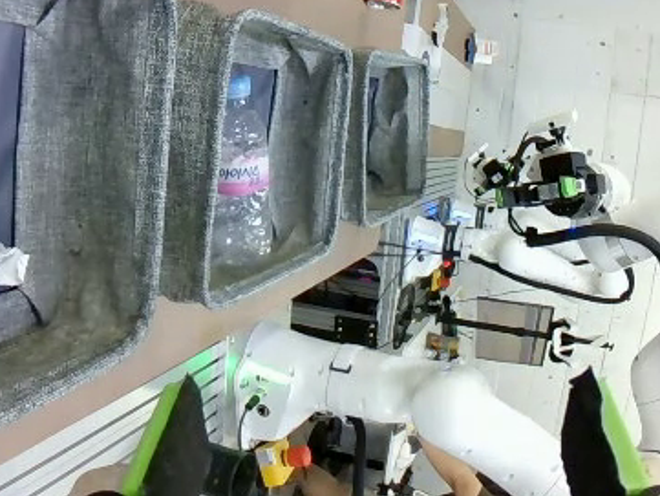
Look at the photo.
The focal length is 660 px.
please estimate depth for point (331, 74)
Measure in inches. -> About 26.8 inches
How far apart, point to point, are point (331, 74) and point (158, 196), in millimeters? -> About 354 millimeters
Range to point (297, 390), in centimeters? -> About 101.0 centimeters
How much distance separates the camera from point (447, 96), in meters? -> About 2.487 meters
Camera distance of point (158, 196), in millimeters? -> About 377 millimeters
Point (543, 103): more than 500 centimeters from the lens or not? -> Nope
